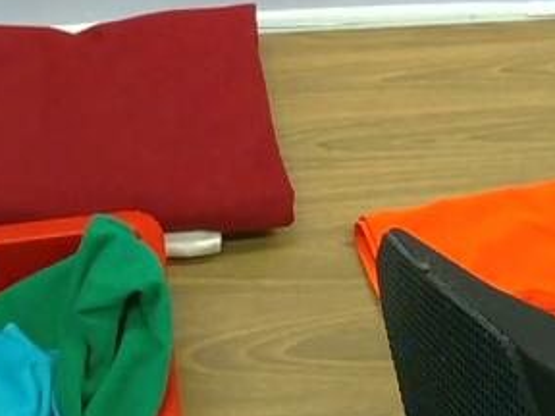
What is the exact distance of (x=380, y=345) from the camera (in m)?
0.464

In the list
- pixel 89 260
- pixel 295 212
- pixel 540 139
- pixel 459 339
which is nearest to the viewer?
pixel 459 339

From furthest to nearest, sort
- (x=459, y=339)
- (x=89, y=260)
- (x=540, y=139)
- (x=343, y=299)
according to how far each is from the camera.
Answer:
(x=540, y=139)
(x=343, y=299)
(x=89, y=260)
(x=459, y=339)

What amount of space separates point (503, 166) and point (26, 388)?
0.362 metres

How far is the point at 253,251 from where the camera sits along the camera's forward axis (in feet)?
1.658

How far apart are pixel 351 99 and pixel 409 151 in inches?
2.71

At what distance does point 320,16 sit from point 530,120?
8.00 inches

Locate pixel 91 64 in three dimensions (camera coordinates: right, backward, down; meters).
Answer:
(-0.143, -0.563, -0.110)

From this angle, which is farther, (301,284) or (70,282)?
(301,284)

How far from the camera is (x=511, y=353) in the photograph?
0.090 m

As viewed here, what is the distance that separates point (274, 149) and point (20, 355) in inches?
8.46

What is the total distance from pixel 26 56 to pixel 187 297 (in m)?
0.239

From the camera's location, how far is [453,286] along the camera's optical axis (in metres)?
0.115

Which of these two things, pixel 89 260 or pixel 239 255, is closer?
pixel 89 260

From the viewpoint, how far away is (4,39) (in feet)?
1.890

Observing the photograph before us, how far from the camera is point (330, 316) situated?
0.476m

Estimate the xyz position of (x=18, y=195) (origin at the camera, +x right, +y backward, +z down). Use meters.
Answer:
(-0.163, -0.462, -0.008)

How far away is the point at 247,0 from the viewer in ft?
2.197

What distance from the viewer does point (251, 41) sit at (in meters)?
0.579

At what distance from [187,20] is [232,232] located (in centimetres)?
19.9

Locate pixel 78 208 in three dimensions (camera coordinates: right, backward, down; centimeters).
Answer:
(-12.4, -46.1, 0.1)

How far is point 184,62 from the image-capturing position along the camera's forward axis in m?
0.561

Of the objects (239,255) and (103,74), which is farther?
(103,74)
